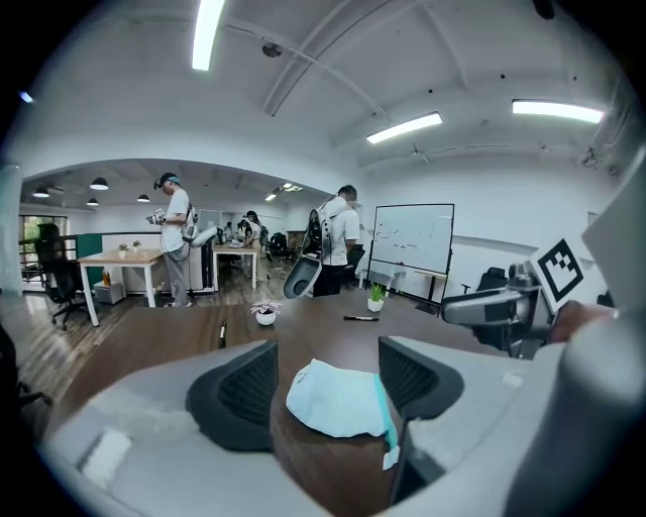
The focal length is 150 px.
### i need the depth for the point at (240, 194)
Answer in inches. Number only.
169.6

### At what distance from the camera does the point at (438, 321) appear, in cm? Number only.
56.0

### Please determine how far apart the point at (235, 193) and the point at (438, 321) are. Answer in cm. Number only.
560.9

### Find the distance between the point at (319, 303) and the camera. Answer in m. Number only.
0.673

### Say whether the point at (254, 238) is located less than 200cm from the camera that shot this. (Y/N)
N

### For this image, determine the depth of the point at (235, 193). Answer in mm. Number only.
4212

